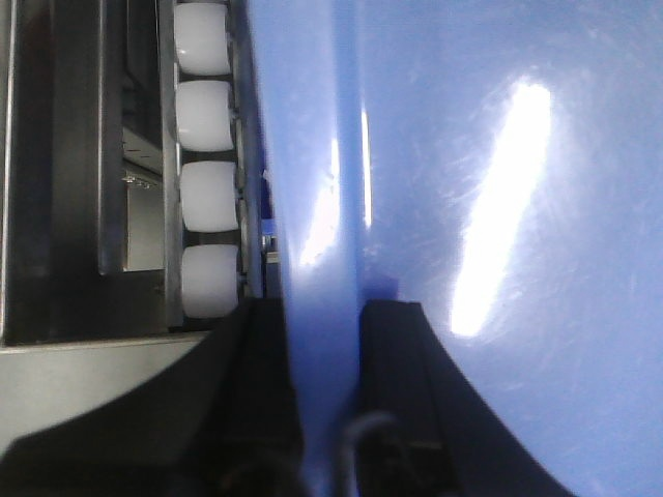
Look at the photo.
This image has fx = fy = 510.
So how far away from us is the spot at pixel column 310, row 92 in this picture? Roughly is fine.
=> Approx. 9 centimetres
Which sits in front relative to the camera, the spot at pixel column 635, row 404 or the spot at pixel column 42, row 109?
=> The spot at pixel column 635, row 404
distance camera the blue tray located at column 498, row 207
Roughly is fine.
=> Approx. 14 centimetres
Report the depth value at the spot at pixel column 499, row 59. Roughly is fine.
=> Approx. 13 centimetres
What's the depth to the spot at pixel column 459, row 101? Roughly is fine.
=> Approx. 13 centimetres
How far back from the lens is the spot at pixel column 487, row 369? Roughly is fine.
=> Approx. 14 centimetres
